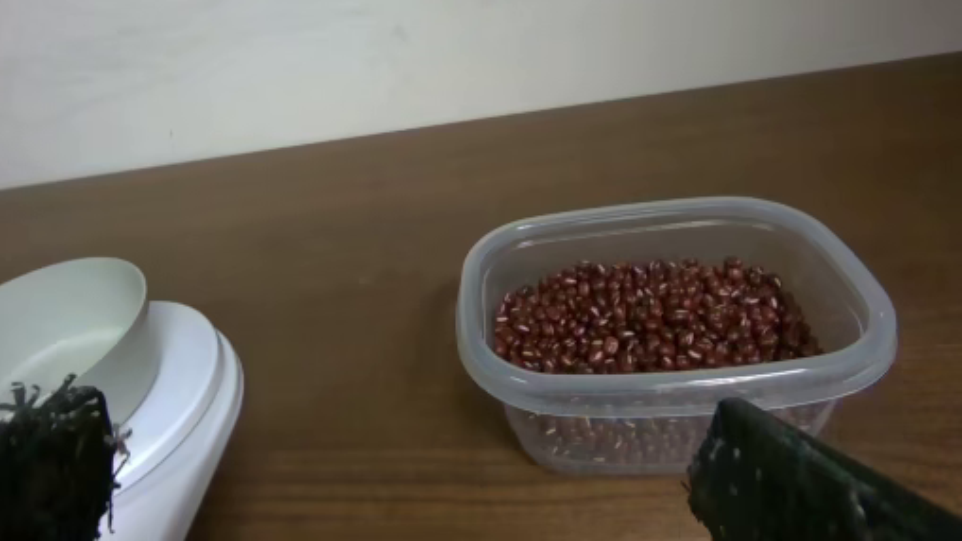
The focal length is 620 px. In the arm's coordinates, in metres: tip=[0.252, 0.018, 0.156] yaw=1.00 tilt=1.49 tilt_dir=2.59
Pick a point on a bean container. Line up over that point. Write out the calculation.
Bean container: pixel (598, 424)
Where the gripper would land: below the picture
Offset right in the picture ≈ 0.047 m
Offset up in the picture ≈ 0.099 m
Picture right, in the arm's axes = (cos(yaw), sin(yaw)) = (cos(1.00), sin(1.00)) = (0.540, 0.841)
Picture up, in the arm's axes = (-sin(yaw), cos(yaw)) = (-0.841, 0.540)
Move = offset right × picture right + offset up × picture up = 0.047 × (0.540, 0.841) + 0.099 × (-0.841, 0.540) = (-0.058, 0.093) m
Target = tip + move = (0.252, 0.018) + (-0.058, 0.093) = (0.194, 0.111) m
Length of the move = √((-0.058)² + 0.093²) = 0.110 m
Lined up before moving (within 0.02 m)? 0.110 ≥ 0.02, so no
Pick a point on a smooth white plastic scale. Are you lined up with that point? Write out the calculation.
Smooth white plastic scale: pixel (182, 420)
Where the gripper would land: below the picture
Offset right in the picture ≈ -0.138 m
Offset up in the picture ≈ 0.133 m
Picture right, in the arm's axes = (cos(yaw), sin(yaw)) = (cos(1.00), sin(1.00)) = (0.540, 0.841)
Picture up, in the arm's axes = (-sin(yaw), cos(yaw)) = (-0.841, 0.540)
Move = offset right × picture right + offset up × picture up = -0.138 × (0.540, 0.841) + 0.133 × (-0.841, 0.540) = (-0.186, -0.044) m
Target = tip + move = (0.252, 0.018) + (-0.186, -0.044) = (0.066, -0.026) m
Length of the move = √((-0.186)² + (-0.044)²) = 0.191 m
Lined up (within 0.02 m)? 0.191 ≥ 0.02, so no
